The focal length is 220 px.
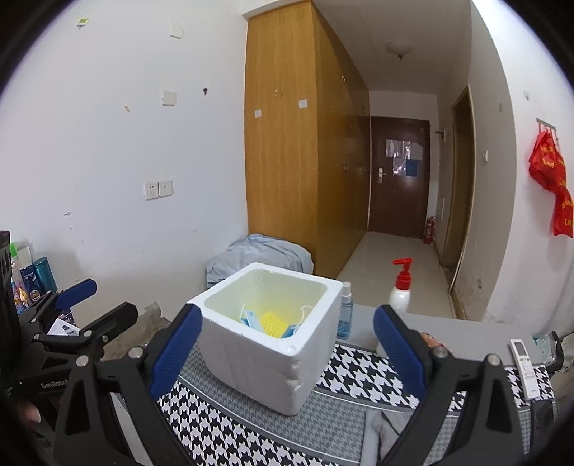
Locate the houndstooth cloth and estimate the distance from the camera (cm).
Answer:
(362, 369), 34.2 cm

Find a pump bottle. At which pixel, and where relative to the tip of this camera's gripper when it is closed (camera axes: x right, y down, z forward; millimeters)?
[401,290], offset (193, 43, 202)

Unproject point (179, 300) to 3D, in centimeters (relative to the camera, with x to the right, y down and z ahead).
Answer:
(-67.7, 35.6, 124.1)

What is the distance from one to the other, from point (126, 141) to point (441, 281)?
2.908 meters

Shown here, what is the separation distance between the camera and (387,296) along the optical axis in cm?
183.2

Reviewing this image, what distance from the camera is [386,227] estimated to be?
359.5cm

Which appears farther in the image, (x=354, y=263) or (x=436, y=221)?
(x=436, y=221)

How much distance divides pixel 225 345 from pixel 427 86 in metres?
3.920

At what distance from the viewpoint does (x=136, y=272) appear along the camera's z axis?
955 millimetres

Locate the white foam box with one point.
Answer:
(272, 337)

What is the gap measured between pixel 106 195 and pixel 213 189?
73.0cm

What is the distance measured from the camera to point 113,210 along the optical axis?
796 millimetres

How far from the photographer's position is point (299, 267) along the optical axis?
4.728 ft

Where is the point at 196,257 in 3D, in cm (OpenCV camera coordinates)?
(-58.4, 8.4, 133.4)

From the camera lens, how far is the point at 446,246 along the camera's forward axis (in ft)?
7.318

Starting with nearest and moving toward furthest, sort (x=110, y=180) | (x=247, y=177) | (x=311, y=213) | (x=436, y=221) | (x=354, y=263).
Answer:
(x=110, y=180) < (x=311, y=213) < (x=247, y=177) < (x=354, y=263) < (x=436, y=221)

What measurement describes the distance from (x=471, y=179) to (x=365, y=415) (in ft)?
7.770

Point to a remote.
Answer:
[525, 365]

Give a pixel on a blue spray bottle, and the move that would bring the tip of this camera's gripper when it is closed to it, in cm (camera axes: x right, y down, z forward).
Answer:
(345, 315), offset (11.6, 10.8, 28.7)

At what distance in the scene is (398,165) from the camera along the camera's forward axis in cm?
316.9

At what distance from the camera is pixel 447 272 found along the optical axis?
2.120 metres
